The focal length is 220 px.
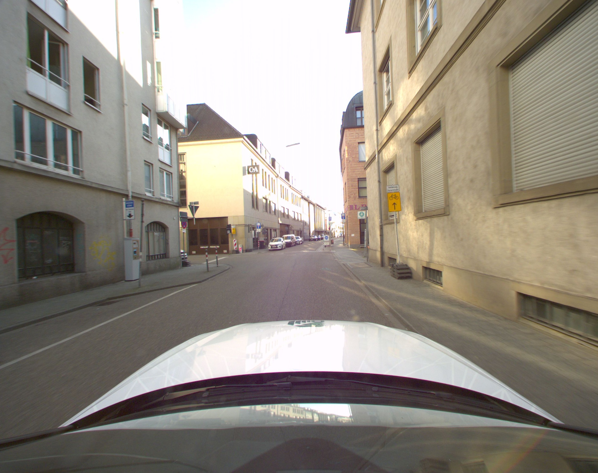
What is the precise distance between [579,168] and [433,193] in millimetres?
3293

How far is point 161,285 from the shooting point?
7915 mm

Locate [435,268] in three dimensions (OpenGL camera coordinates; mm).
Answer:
(3335, -840, -5662)

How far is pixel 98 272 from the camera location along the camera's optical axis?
783cm

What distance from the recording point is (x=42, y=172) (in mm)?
6246

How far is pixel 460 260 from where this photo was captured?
15.4ft

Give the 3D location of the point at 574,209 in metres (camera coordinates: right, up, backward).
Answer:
(3.18, 0.30, -2.62)

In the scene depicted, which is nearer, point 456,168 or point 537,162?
point 537,162

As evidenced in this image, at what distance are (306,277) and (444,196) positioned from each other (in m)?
4.97

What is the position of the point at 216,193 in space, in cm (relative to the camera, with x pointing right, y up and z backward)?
(-952, 450, -2461)

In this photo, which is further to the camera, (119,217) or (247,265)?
(247,265)

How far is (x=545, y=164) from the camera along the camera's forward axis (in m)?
3.11

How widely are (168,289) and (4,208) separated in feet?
13.9

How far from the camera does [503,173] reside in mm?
3612

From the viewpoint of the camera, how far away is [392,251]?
28.7 feet

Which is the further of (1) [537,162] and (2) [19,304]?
(2) [19,304]

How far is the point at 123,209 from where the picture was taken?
873cm

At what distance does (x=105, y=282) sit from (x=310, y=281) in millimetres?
7405

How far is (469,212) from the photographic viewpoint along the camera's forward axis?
4.37m

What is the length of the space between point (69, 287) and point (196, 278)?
359cm

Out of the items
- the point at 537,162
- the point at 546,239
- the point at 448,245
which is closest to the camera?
the point at 546,239

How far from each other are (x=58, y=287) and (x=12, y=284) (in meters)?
1.02

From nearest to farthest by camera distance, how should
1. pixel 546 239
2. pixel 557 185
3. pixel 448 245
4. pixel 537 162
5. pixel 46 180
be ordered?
pixel 557 185
pixel 546 239
pixel 537 162
pixel 448 245
pixel 46 180
